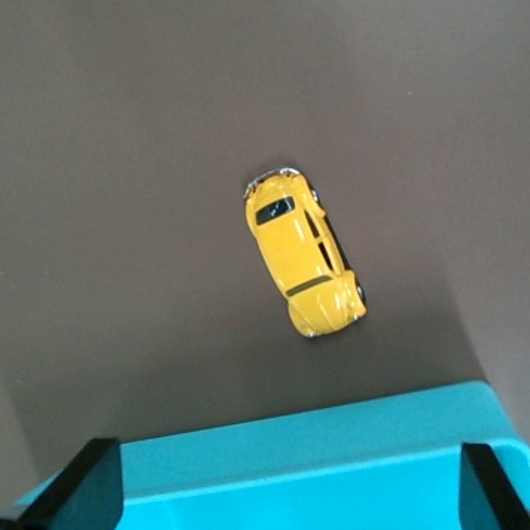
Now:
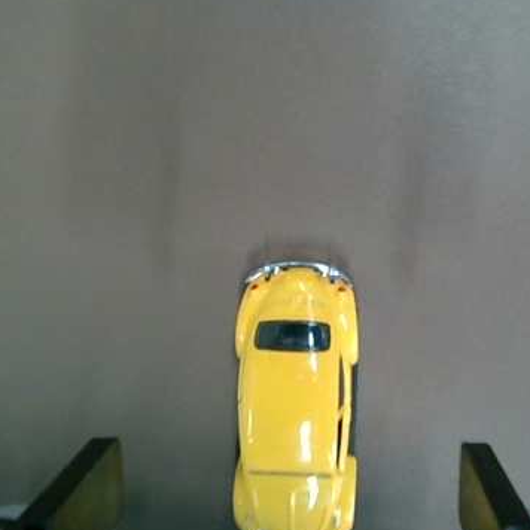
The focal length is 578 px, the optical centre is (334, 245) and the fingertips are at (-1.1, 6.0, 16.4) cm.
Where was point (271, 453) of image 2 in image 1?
[291, 276]
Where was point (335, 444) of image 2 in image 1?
[323, 257]
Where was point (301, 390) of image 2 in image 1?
[288, 234]
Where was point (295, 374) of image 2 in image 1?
[283, 229]
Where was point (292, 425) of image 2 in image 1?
[295, 256]
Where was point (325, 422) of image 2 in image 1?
[311, 246]
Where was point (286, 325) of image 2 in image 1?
[269, 206]
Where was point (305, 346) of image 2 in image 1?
[282, 211]
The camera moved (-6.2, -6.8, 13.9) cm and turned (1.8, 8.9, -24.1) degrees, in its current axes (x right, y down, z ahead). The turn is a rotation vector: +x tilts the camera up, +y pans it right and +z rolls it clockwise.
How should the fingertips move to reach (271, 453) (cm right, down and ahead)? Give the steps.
Match in image 1: (291, 276)
Lens distortion: small
Corrected for the turn = (291, 276) rotated by (-1.8, -8.9, 24.1) degrees = (188, 255)
Shift in y = 255 − 453 = -198 px
Pixels from centre = 255 − 245 = 10 px
Depth = (focal length × move down − pixels from centre × move ahead) / shift = (578 × (-6.8) − 10 × 13.9) / (-198) = (-3930.4 − 139) / (-198) = -4069.4 / (-198) = 20.6 cm
Right of the camera = (x − centre x) × depth / focal length = (271 − 334) × 20.6 / 578 = -2.2 cm
Down from the camera = (y − centre y) × depth / focal length = (453 − 245) × 20.6 / 578 = 7.4 cm
From the fingertips = (right, down, depth) − fingertips = (-2.2, 7.4, 20.6) − (-1.1, 6.0, 16.4) = (-1.1, 1.4, 4.2) cm
Would closing now pinch that exact spot? no
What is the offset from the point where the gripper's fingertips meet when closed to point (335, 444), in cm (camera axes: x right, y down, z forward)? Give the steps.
Match in image 1: (323, 257)
Lens distortion: small
Corrected for the turn = (323, 257) rotated by (-1.8, -8.9, 24.1) degrees = (227, 251)
Shift in y = 251 − 444 = -193 px
Pixels from centre = 251 − 245 = 6 px
Depth = (focal length × move down − pixels from centre × move ahead) / shift = (578 × (-6.8) − 6 × 13.9) / (-193) = (-3930.4 − 83.4) / (-193) = -4013.8 / (-193) = 20.8 cm
Right of the camera = (x − centre x) × depth / focal length = (335 − 334) × 20.8 / 578 = 0.0 cm
Down from the camera = (y − centre y) × depth / focal length = (444 − 245) × 20.8 / 578 = 7.2 cm
From the fingertips = (right, down, depth) − fingertips = (0.0, 7.2, 20.8) − (-1.1, 6.0, 16.4) = (1.1, 1.2, 4.4) cm
Would closing now pinch that exact spot? no
